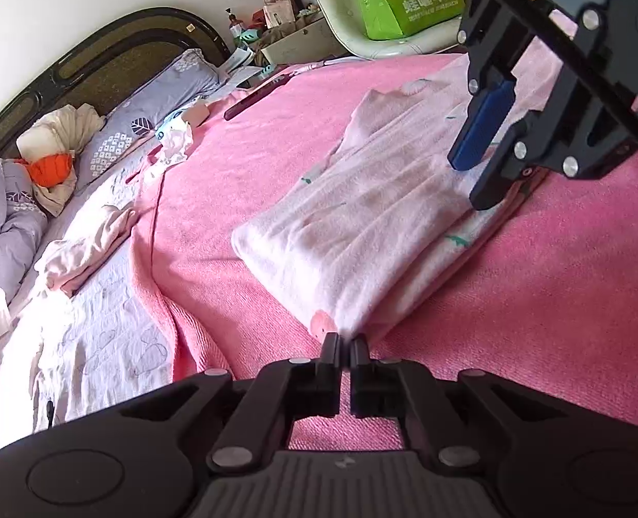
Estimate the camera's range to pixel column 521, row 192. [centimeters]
In camera coordinates, pixel column 521, row 192 has a depth of 19.1 centimeters.

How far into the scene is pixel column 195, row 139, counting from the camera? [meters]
From the viewpoint of this photo, pixel column 195, row 139 is 0.775 meters away.

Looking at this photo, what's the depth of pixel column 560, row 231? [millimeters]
The distance between the lens and pixel column 560, row 231 is 160 millimeters.

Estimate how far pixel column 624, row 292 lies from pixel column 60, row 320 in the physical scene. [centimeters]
Between pixel column 60, row 320 and pixel column 624, row 292, the distance is 57.6 centimeters.

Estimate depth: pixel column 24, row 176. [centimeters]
The distance from the camera to pixel column 24, row 176 is 108.8 centimeters.

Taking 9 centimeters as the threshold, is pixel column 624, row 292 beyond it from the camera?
yes

